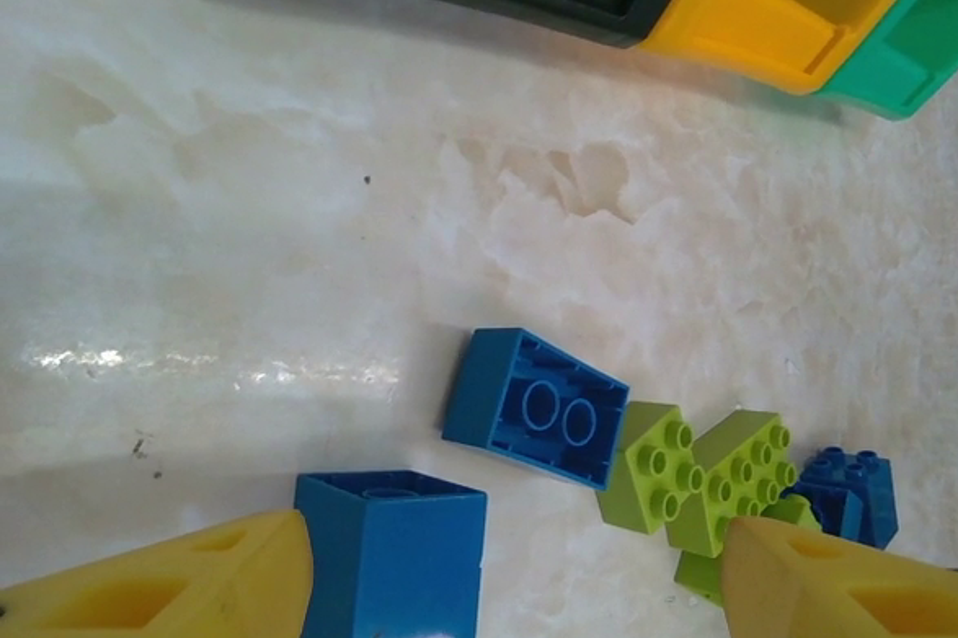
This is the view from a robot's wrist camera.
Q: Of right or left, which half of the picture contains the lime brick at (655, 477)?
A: right
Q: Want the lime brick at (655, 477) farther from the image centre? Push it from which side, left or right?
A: left
